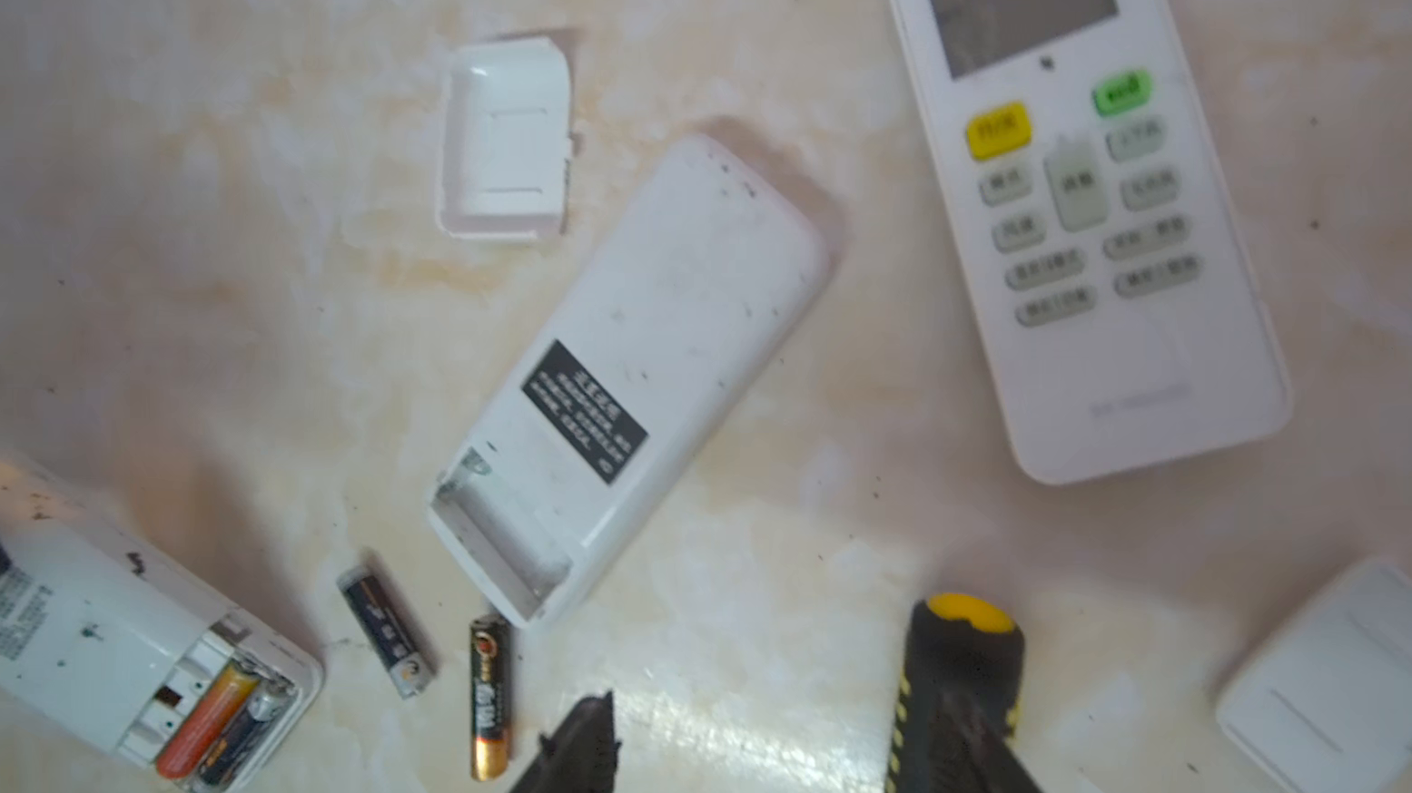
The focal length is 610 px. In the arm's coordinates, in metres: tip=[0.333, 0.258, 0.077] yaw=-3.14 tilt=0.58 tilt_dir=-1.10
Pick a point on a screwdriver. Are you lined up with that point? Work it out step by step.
Screwdriver: pixel (962, 648)
Going straight down, the gripper lands at: (832, 597)
Gap right in the image ≈ 0.032 m
Gap up in the image ≈ -0.001 m
Image right, in the arm's axes = (cos(yaw), sin(yaw)) = (cos(-3.14), sin(-3.14)) = (-1.000, -0.002)
Image up, in the arm's axes = (-sin(yaw), cos(yaw)) = (0.002, -1.000)
Move = gap right × image right + gap up × image up = 0.032 × (-1.000, -0.002) + (-0.001) × (0.002, -1.000) = (-0.032, 0.001) m
Goal = tip + move = (0.333, 0.258) + (-0.032, 0.001) = (0.301, 0.259) m
Distance to move = √((-0.032)² + 0.001²) = 0.032 m
Lined up (within 0.02 m)? 0.032 ≥ 0.02, so no
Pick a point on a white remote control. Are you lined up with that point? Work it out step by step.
White remote control: pixel (86, 639)
Going straight down, the gripper lands at: (832, 597)
Gap right in the image ≈ -0.215 m
Gap up in the image ≈ -0.017 m
Image right, in the arm's axes = (cos(yaw), sin(yaw)) = (cos(-3.14), sin(-3.14)) = (-1.000, -0.002)
Image up, in the arm's axes = (-sin(yaw), cos(yaw)) = (0.002, -1.000)
Move = gap right × image right + gap up × image up = -0.215 × (-1.000, -0.002) + (-0.017) × (0.002, -1.000) = (0.215, 0.017) m
Goal = tip + move = (0.333, 0.258) + (0.215, 0.017) = (0.548, 0.275) m
Distance to move = √(0.215² + 0.017²) = 0.216 m
Lined up (within 0.02 m)? 0.216 ≥ 0.02, so no
